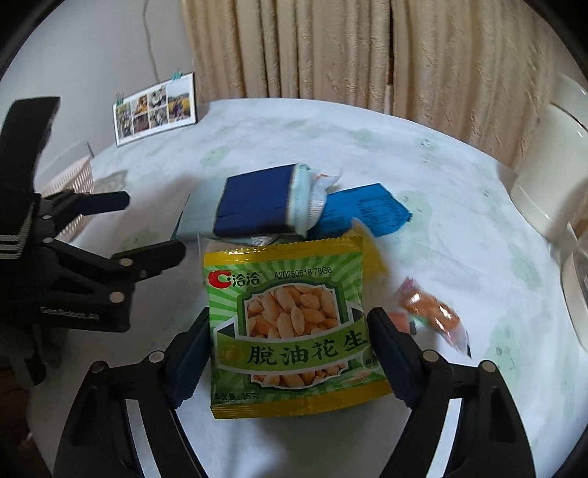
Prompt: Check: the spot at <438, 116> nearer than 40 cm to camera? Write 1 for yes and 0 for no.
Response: 0

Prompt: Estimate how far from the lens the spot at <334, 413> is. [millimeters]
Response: Approximately 95 mm.

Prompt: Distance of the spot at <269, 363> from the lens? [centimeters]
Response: Approximately 8.8 cm.

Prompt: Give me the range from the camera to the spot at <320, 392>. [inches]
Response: Approximately 3.2 in.

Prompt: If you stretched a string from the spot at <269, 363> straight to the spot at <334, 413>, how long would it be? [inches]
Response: Approximately 2.0 in.

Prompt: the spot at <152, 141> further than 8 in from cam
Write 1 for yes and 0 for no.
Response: 1

